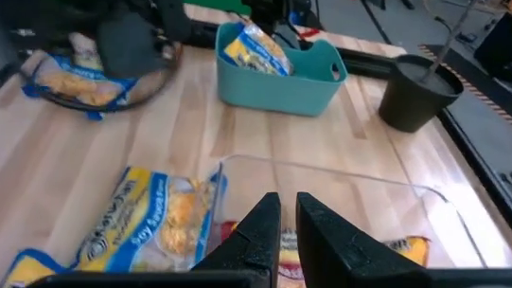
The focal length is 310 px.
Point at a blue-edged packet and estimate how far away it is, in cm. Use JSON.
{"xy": [61, 78], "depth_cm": 39.9}
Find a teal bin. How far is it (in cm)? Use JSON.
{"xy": [299, 93], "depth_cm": 46.4}
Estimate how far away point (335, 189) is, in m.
0.417
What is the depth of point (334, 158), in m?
0.460
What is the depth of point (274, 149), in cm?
44.4
